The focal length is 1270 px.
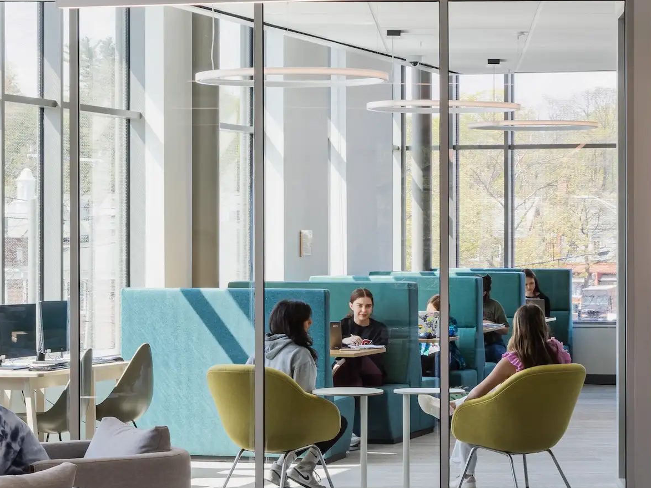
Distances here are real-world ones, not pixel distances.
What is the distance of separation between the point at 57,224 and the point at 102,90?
0.90 m

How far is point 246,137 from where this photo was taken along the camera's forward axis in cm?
784

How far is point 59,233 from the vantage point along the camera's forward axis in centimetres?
792

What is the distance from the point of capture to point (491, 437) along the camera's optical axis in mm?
7705

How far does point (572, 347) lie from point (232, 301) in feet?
6.95

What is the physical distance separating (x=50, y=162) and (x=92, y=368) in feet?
4.44

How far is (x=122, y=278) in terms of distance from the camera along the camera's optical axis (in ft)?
26.0

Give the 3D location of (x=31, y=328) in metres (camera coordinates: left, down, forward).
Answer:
(1.89, 0.54, 8.03)

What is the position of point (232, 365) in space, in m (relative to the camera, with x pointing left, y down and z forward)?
(0.58, 0.76, 7.85)

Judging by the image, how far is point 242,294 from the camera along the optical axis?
7872 millimetres

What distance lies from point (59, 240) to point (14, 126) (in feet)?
3.11

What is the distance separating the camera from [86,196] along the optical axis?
7.91 m

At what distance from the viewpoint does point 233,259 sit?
25.8ft

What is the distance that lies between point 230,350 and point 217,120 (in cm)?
144

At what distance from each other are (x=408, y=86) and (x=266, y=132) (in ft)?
3.03

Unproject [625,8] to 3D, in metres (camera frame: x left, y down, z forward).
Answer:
(-1.83, -1.44, 7.88)

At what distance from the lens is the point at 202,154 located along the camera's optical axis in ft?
25.7

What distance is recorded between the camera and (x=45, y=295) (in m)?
7.99
